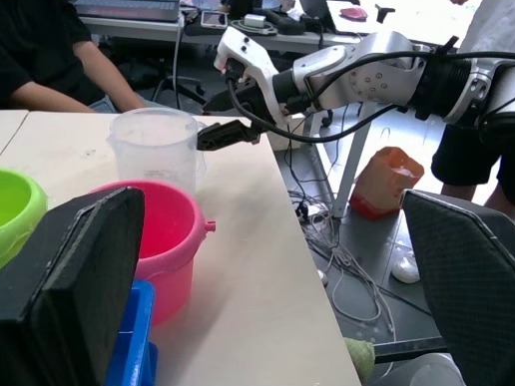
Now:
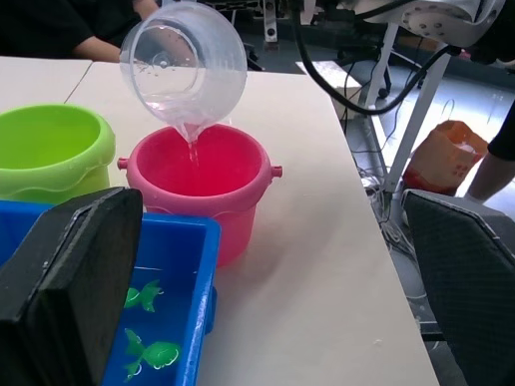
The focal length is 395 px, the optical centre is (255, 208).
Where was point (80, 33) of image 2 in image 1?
[17, 78]
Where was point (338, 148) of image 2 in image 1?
[276, 190]
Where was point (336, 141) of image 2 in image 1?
[275, 183]
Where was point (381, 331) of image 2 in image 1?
[320, 374]
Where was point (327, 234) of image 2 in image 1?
[267, 279]
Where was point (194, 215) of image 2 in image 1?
hidden
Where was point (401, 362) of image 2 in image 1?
out of view
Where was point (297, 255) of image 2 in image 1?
[238, 304]
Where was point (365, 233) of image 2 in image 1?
[303, 275]
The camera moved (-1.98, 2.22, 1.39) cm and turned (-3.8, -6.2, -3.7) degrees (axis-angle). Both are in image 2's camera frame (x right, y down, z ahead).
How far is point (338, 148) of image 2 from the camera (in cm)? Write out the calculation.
In image 1: (276, 190)
Lens distortion: small
Without the rotation = (276, 190) rotated by (3.8, 6.2, 3.7) degrees = (321, 166)
Disparity in y = 166 - 148 = 18 px
Pixels from centre = 166 - 208 = -42 px
Depth = (focal length * move down - pixels from centre * move ahead) / disparity = (395 * 2.22 - (-42) * 1.39) / 18 = (876.9 - (-58.38)) / 18 = 935.28 / 18 = 52.0 cm
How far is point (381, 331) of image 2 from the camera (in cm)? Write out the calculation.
In image 1: (320, 374)
Lens distortion: small
Without the rotation = (320, 374) rotated by (3.8, 6.2, 3.7) degrees = (352, 352)
Disparity in x = 352 - 381 = -29 px
Pixels from centre = 352 - 255 = 97 px
Depth = (focal length * move right - pixels from centre * move ahead) / disparity = (395 * (-1.98) - 97 * 1.39) / (-29) = (-782.1 - 134.83) / (-29) = -916.93 / (-29) = 31.6 cm
